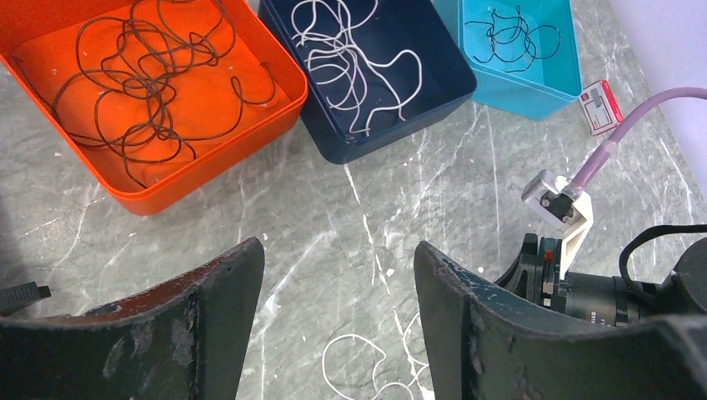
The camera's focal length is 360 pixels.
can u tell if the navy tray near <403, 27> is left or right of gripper Right.
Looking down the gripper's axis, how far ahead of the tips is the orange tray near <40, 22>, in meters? 0.219 meters.
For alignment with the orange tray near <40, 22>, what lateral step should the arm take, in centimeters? Left 25.5 centimeters.
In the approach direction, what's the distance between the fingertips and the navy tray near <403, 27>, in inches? 14.6 inches.
